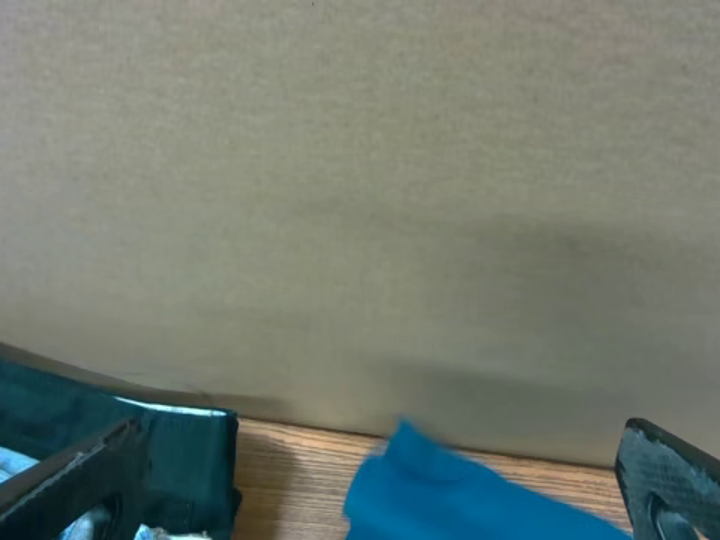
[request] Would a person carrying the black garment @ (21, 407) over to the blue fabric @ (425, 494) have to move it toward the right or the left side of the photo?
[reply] right
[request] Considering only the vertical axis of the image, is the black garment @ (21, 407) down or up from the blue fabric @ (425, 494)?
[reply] up
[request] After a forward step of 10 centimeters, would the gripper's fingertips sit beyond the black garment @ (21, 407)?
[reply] Nope.
